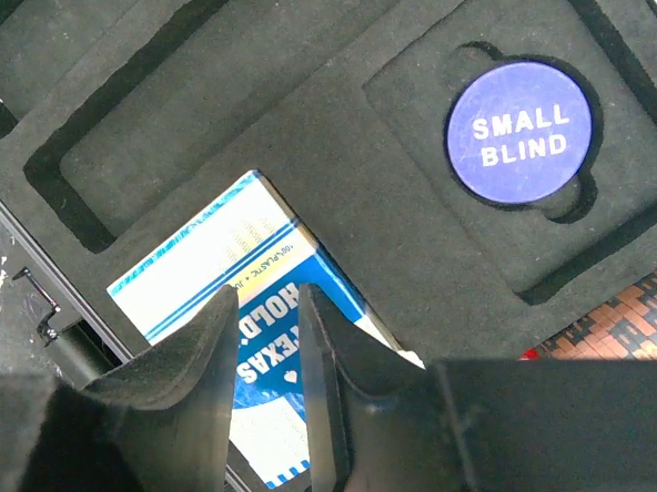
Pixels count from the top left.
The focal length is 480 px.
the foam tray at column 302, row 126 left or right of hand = right
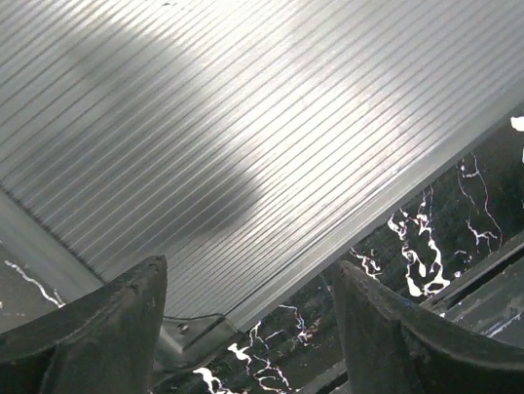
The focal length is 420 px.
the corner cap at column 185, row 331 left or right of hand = left
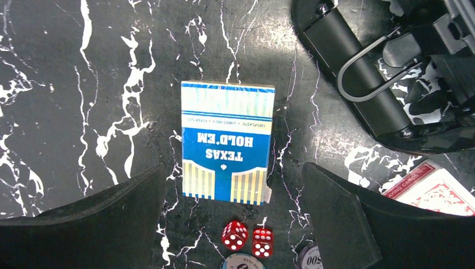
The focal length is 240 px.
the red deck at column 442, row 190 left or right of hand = right
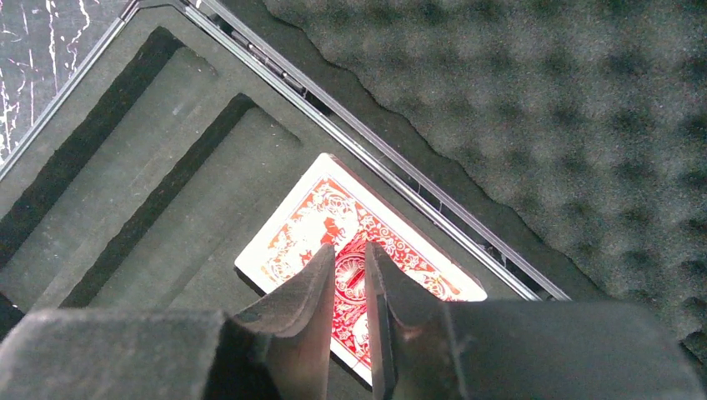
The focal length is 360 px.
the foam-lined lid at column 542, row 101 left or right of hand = right
